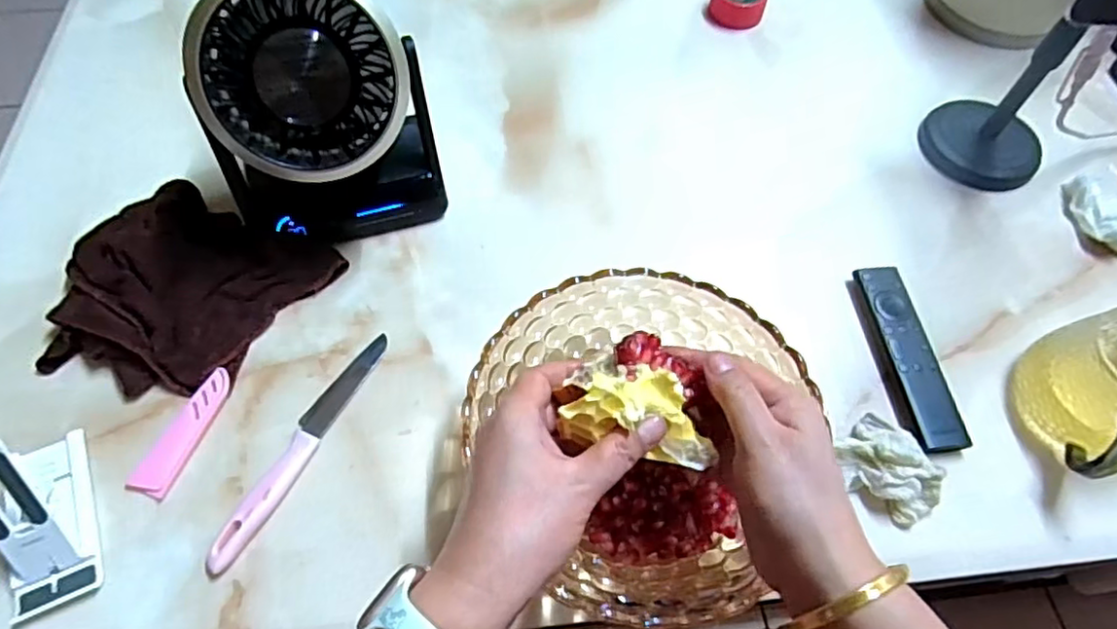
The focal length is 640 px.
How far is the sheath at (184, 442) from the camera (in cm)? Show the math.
Edges: (230, 376), (138, 492)
Real span parallel to the image plane ≈ 10.7 cm
Span in pixels = √((230 − 138)² + (492 − 376)²) = 148 px
Distance from the camera = focal length × real span / span in pixels = 640 × 10.7 / 148 = 46.3 cm
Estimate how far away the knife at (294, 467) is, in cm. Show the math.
Edges: (378, 335), (209, 578)
Real span parallel to the image plane ≈ 21.4 cm
Span in pixels = √((378 − 209)² + (578 − 335)²) = 296 px
Distance from the camera = focal length × real span / span in pixels = 640 × 21.4 / 296 = 46.3 cm
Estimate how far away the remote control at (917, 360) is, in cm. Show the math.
Edges: (866, 268), (944, 453)
Real span parallel to the image plane ≈ 15.8 cm
Span in pixels = √((944 − 866)² + (453 − 268)²) = 201 px
Distance from the camera = focal length × real span / span in pixels = 640 × 15.8 / 201 = 50.3 cm
